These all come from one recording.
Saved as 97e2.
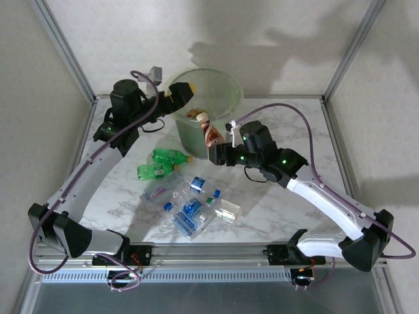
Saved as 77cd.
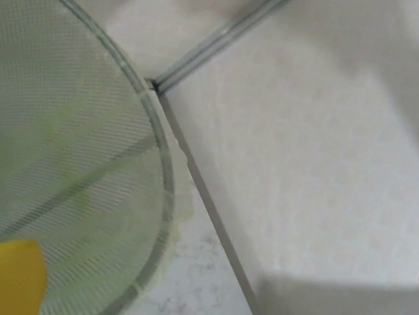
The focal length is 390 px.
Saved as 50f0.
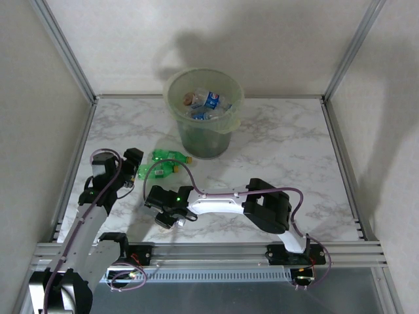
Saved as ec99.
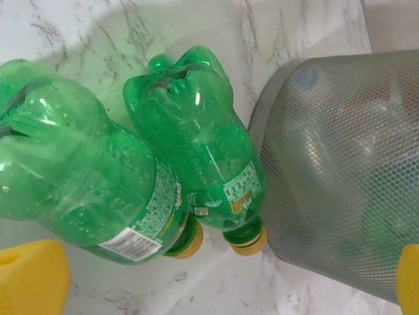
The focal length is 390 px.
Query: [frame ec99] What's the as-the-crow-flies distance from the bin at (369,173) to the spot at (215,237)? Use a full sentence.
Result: The straight-line distance between the bin at (369,173) and the spot at (215,237) is 13.5 cm.
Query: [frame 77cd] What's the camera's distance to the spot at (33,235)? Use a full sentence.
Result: Seen from the camera, the spot at (33,235) lies at a depth of 36.8 cm.
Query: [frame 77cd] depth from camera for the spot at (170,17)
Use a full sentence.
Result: Seen from the camera, the spot at (170,17) lies at a depth of 70.8 cm.
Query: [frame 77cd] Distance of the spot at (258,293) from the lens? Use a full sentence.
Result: Relative to the camera, the spot at (258,293) sits at a depth of 84.5 cm.
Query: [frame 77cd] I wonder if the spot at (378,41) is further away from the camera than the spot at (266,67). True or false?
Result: False
